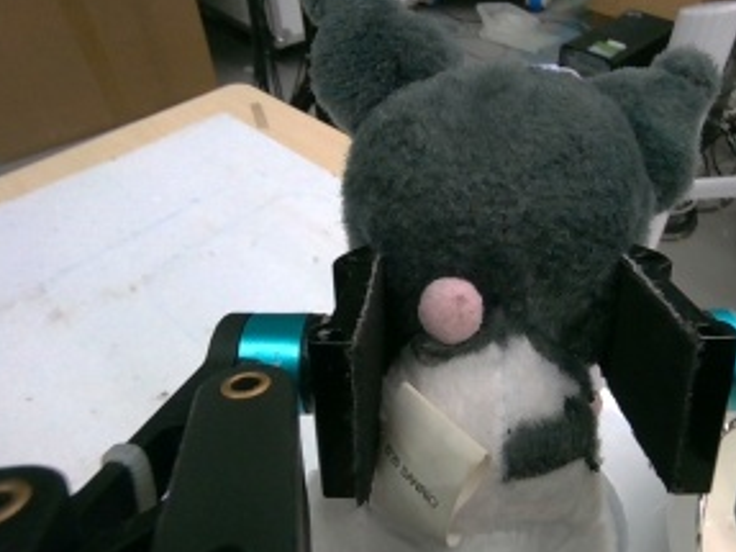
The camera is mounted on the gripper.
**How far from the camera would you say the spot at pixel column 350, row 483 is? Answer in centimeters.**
The range from the camera to the spot at pixel column 350, row 483 is 7.8 centimeters.

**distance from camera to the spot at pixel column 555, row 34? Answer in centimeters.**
The distance from the camera to the spot at pixel column 555, row 34 is 232.7 centimeters.

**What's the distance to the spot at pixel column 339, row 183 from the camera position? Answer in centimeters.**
In camera coordinates, the spot at pixel column 339, row 183 has a depth of 54.8 centimeters.

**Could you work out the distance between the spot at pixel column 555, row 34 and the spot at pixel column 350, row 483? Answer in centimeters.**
In the real scene, the spot at pixel column 555, row 34 and the spot at pixel column 350, row 483 are separated by 262.8 centimeters, point to point.

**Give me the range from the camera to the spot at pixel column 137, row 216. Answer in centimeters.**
From the viewpoint of this photo, the spot at pixel column 137, row 216 is 53.4 centimeters away.

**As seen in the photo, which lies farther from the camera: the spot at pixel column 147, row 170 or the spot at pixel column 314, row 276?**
Measured from the camera, the farther of the spot at pixel column 147, row 170 and the spot at pixel column 314, row 276 is the spot at pixel column 147, row 170.

